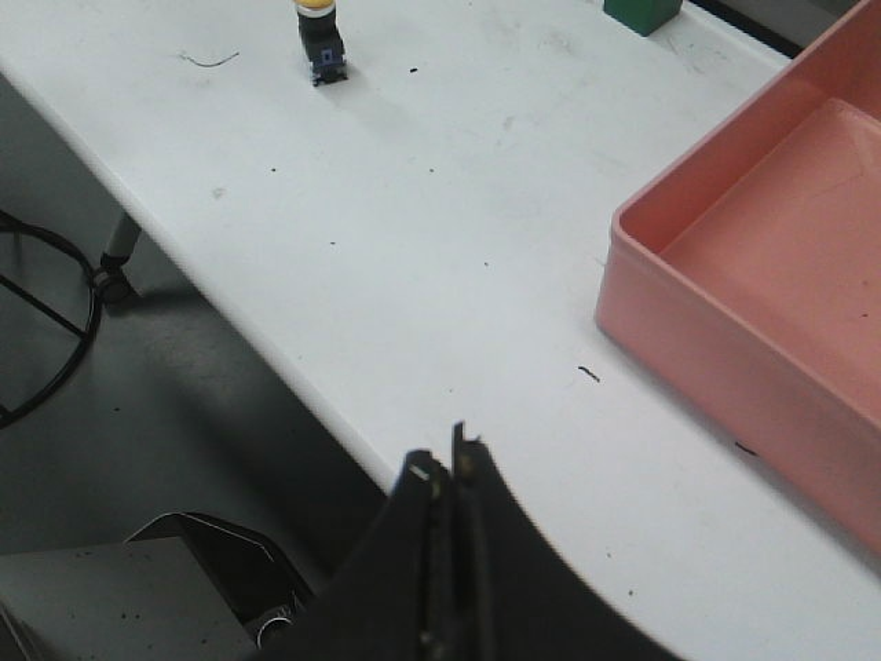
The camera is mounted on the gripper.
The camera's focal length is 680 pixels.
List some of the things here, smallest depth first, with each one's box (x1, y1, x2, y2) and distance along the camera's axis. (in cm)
- pink plastic bin: [597, 0, 881, 554]; 45.4 cm
- black and yellow figurine: [295, 0, 347, 85]; 51.4 cm

